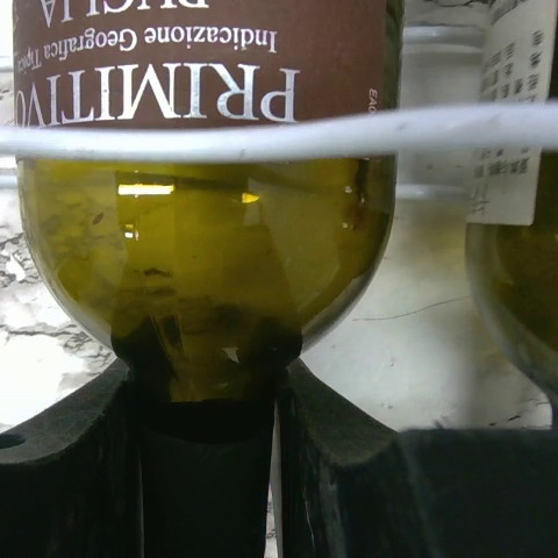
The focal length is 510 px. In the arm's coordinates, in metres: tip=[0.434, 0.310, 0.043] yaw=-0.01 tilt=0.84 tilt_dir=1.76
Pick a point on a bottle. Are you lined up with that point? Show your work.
Bottle: at (208, 260)
Where the gripper would land if lowered vertically: (232, 335)
Gap right in the image ≈ 0.016 m (measured in the arm's xy plane; from this camera angle, the point appears left of the landing spot)
Gap up in the image ≈ 0.026 m
Image right, in the arm's axes = (cos(yaw), sin(yaw)) = (cos(-0.01), sin(-0.01)) = (1.000, -0.010)
Image up, in the arm's axes = (-sin(yaw), cos(yaw)) = (0.010, 1.000)
Move = gap right × image right + gap up × image up = 0.016 × (1.000, -0.010) + 0.026 × (0.010, 1.000) = (0.016, 0.026) m
Goal = tip + move = (0.434, 0.310) + (0.016, 0.026) = (0.450, 0.336) m
Length of the move = √(0.016² + 0.026²) = 0.031 m
Lined up (within 0.02 m)? 0.031 ≥ 0.02, so no
